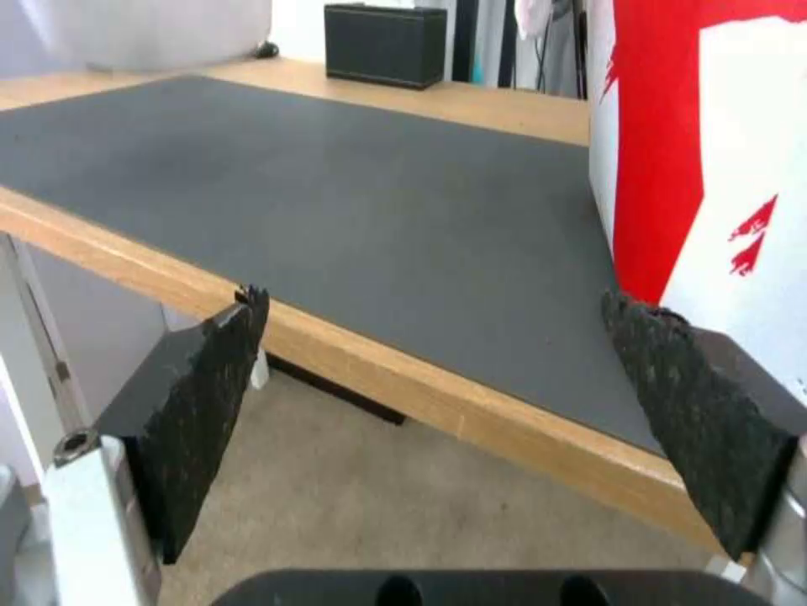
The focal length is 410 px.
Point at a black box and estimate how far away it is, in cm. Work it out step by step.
Location: (393, 47)
Edge pixels: (326, 42), (444, 50)
Size in pixels = sqrt((444 - 326)^2 + (50 - 42)^2) = 118 px
True size ≈ 22.4 cm
Depth = focal length * true size / size in pixels = 410 * 22.4 / 118 = 77.8 cm
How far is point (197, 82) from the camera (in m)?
0.723
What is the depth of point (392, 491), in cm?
114.4
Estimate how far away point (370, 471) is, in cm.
118.4
